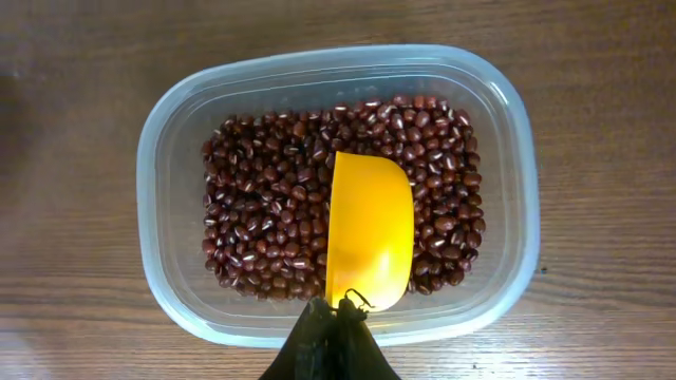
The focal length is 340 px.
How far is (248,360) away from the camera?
0.212m

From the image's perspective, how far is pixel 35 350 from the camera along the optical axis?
0.223 meters

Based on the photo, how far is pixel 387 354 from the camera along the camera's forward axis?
205 mm

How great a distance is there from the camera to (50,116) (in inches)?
8.98

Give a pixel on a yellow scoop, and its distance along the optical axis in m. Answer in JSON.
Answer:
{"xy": [369, 232], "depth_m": 0.104}

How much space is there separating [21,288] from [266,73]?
22.8 cm

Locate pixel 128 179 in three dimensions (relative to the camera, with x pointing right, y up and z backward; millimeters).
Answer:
(-135, 6, -222)

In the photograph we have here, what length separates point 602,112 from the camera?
200mm

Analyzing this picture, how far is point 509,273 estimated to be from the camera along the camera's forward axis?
13.0cm

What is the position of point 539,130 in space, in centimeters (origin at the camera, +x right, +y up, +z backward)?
(12.1, 3.5, -20.2)

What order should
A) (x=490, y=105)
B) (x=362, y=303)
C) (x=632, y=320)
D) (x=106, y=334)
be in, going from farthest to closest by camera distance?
(x=106, y=334) → (x=632, y=320) → (x=490, y=105) → (x=362, y=303)

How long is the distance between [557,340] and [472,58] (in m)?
0.171

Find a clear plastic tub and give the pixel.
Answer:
[169,126]

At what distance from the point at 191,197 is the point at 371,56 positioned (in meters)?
0.105

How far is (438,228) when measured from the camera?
15.9 centimetres

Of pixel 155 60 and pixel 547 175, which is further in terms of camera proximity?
pixel 155 60

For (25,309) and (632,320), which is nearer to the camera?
(632,320)

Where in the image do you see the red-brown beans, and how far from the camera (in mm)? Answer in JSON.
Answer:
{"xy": [274, 221], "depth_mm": 168}

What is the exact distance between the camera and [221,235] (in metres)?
0.170

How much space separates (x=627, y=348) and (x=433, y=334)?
147 millimetres
